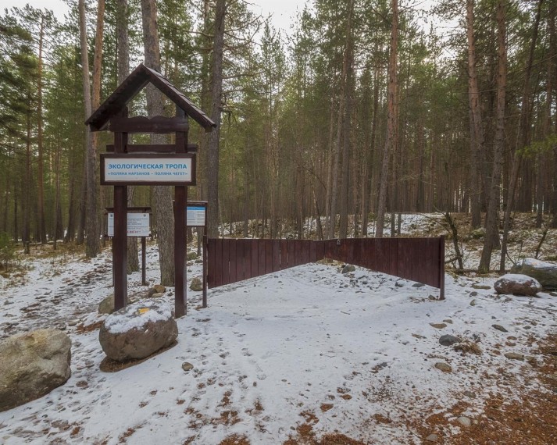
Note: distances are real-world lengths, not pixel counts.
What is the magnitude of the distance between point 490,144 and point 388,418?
57.4ft

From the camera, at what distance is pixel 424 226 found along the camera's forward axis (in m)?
19.5

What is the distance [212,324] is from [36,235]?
26980 mm

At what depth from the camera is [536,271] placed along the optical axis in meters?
6.39

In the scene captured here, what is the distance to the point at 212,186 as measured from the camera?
9883 millimetres

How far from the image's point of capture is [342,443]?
248 centimetres

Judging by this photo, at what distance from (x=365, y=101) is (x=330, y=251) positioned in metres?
13.3

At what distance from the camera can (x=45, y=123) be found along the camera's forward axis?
21031 millimetres

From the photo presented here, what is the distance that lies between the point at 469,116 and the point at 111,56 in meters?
19.3

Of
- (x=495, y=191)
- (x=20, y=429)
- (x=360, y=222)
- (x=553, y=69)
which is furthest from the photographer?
(x=360, y=222)

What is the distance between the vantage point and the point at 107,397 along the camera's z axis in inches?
123

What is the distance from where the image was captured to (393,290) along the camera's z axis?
694 centimetres

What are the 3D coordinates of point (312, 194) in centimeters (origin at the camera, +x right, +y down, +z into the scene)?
(345, -285, 2931)

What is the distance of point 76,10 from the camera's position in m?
13.6

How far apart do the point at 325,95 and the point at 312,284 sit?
10619 millimetres

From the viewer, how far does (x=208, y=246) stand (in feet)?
18.7

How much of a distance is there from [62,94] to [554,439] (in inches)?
897

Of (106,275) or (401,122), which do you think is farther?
(401,122)

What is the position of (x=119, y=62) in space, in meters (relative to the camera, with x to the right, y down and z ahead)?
(-5.36, -5.38, 9.59)

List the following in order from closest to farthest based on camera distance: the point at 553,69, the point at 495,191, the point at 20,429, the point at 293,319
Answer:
the point at 20,429 < the point at 293,319 < the point at 495,191 < the point at 553,69

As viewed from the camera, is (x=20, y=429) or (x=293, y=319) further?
(x=293, y=319)

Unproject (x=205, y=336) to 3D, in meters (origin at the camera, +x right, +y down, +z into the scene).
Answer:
(-1.14, 1.76, 4.43)

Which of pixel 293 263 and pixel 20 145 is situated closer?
pixel 293 263
